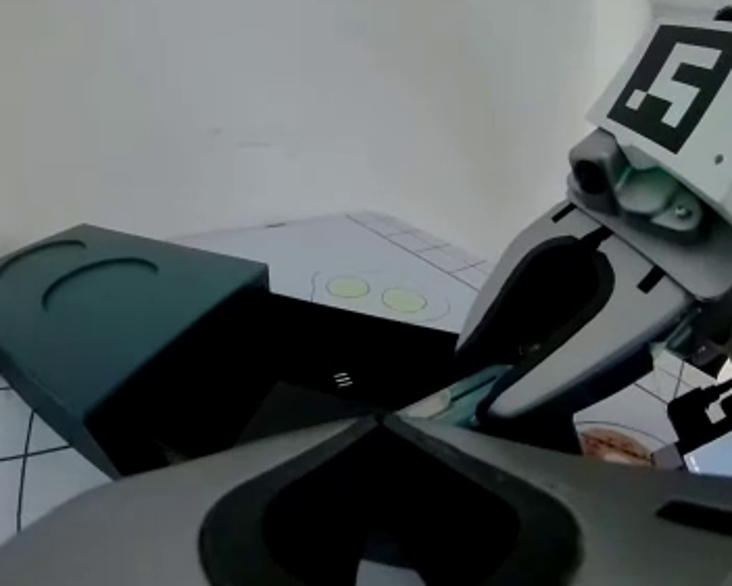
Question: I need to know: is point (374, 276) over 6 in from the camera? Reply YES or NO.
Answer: YES.

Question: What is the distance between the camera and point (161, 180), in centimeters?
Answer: Around 36.3 cm.

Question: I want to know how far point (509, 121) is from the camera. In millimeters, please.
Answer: Around 710 mm.

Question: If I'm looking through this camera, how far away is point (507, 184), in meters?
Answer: Around 0.820 m.

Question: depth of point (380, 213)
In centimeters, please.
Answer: Around 57.7 cm.

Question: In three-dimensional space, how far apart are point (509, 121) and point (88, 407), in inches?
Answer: Around 36.4 in.

